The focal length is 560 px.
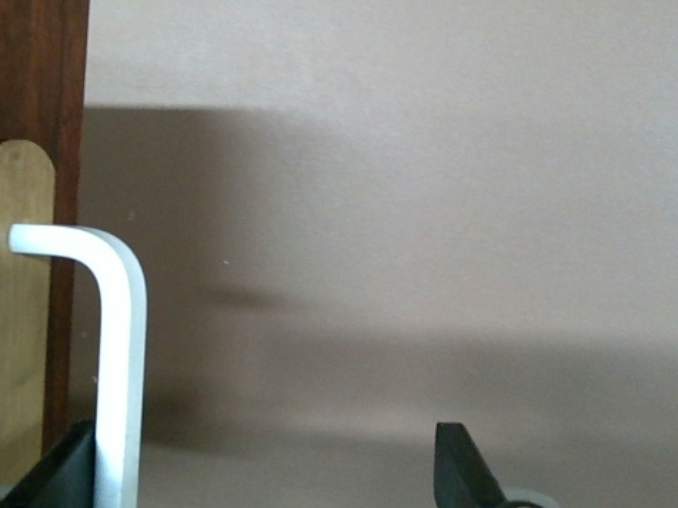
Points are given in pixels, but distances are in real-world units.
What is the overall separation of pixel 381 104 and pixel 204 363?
0.517ft

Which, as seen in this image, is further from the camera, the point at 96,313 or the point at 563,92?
the point at 96,313

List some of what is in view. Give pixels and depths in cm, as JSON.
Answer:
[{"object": "pale wooden strip", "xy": [12, 304], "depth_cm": 14.4}]

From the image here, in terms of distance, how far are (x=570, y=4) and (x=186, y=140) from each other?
19.7 centimetres

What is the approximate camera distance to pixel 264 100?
27.2cm

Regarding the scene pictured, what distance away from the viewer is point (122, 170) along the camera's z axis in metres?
0.28

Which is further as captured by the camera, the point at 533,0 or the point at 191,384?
the point at 191,384

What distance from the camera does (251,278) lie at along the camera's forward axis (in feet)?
0.91

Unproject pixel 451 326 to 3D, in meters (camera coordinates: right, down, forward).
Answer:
(0.054, 0.035, 0.273)

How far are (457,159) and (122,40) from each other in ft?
0.60

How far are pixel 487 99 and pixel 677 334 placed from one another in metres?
0.14

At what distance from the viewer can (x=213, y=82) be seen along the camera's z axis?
0.897ft

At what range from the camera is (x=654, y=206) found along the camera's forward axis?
263 mm

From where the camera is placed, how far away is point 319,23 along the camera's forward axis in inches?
10.55

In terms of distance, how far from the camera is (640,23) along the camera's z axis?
0.847ft

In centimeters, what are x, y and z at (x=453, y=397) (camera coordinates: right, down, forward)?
(5.5, 6.9, 27.5)

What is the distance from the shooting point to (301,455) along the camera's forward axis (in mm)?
283

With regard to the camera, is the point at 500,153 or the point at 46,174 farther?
the point at 500,153
